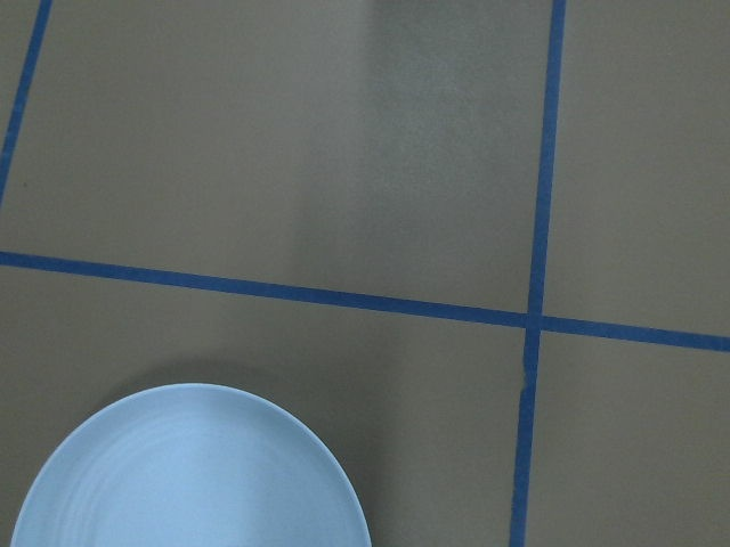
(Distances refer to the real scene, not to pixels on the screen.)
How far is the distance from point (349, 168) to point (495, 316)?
15.0 cm

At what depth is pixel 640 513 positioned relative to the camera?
1.125 ft

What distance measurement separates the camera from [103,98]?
40.4 cm

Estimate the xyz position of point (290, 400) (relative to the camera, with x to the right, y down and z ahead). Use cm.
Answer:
(-5.2, 9.0, 36.5)

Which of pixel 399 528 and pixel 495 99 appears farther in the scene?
pixel 495 99

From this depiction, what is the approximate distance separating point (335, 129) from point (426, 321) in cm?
15.7

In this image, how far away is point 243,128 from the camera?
1.297ft

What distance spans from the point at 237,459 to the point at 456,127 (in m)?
0.282

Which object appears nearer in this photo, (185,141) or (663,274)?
(663,274)

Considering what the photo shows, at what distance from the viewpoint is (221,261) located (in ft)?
1.249

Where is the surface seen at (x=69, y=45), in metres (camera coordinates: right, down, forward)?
(-0.233, -0.179, 0.413)

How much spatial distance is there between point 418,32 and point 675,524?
389 mm

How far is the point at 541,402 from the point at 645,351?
0.260 ft

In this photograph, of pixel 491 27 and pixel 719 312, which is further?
pixel 491 27

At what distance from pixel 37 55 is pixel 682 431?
21.66 inches

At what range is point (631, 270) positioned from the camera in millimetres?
366

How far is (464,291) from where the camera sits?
0.369m

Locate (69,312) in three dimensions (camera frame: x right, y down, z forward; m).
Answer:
(-0.214, 0.030, 0.380)

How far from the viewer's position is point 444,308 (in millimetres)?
368

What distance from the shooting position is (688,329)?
359 millimetres

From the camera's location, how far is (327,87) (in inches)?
15.66
